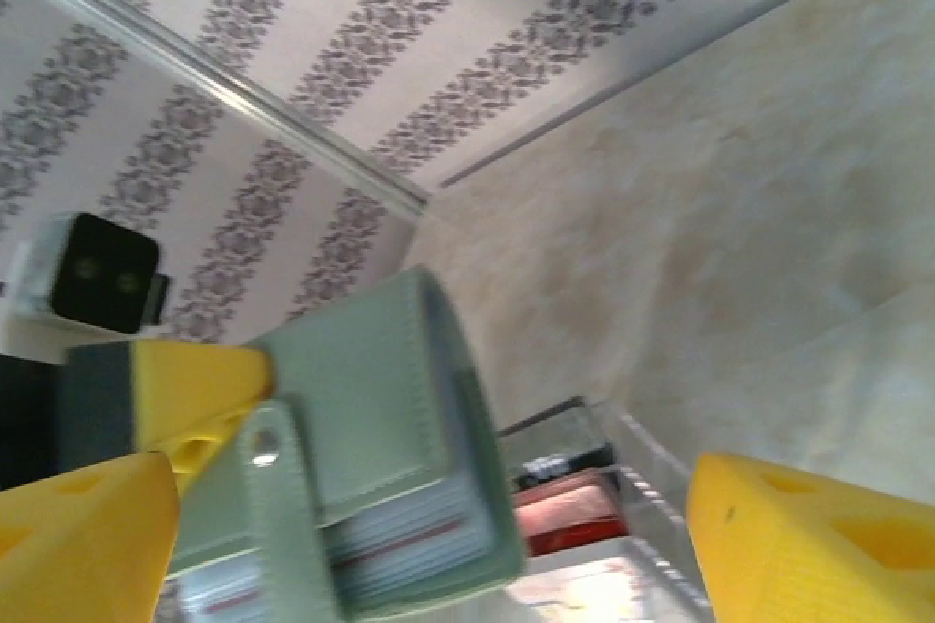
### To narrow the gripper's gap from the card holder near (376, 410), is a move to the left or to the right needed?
left

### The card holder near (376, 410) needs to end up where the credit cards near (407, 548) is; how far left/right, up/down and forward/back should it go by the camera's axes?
0.3 inches to the right, 1.3 inches down, 0.2 inches back

